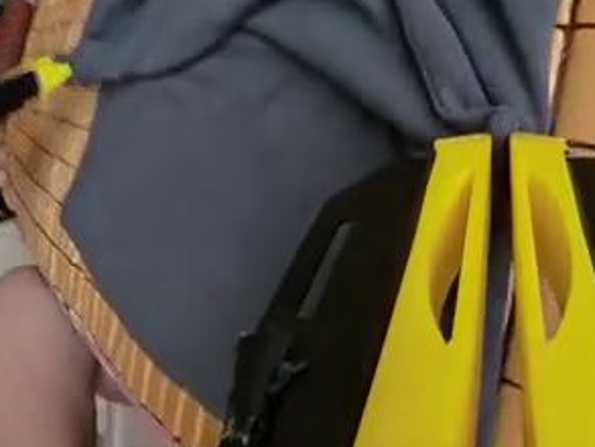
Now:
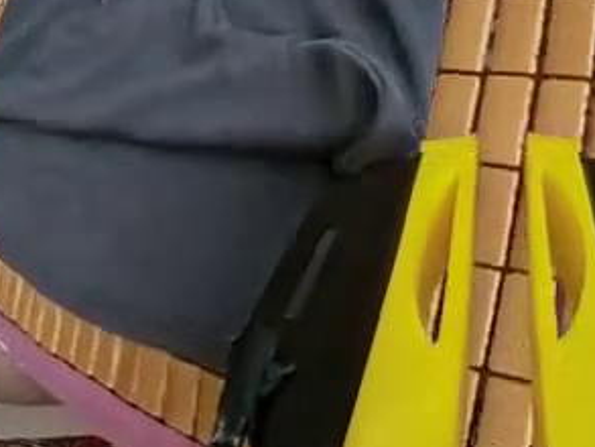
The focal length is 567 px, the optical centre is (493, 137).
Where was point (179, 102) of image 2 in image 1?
[254, 143]
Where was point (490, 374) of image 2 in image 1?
out of view
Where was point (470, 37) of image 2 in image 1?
out of view
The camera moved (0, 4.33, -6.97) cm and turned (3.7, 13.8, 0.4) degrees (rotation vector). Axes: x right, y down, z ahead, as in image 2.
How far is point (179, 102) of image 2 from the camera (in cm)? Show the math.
Match in image 1: (254, 143)
Lens distortion: too large to triangulate
Depth by eye ~ 31.8 cm
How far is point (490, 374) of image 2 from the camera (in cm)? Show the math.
Match in image 1: out of view, so can't triangulate
Depth by eye ~ 21.9 cm
